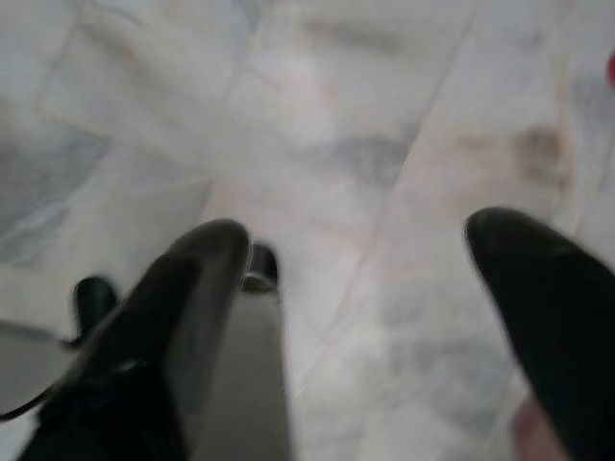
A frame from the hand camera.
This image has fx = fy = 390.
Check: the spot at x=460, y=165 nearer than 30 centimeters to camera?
nope
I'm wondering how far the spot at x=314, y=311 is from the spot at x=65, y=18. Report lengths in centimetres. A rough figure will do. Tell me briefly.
The spot at x=314, y=311 lies at a distance from the spot at x=65, y=18 of about 59 centimeters.
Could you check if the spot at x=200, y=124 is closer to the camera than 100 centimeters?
yep
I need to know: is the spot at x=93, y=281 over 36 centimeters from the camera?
yep
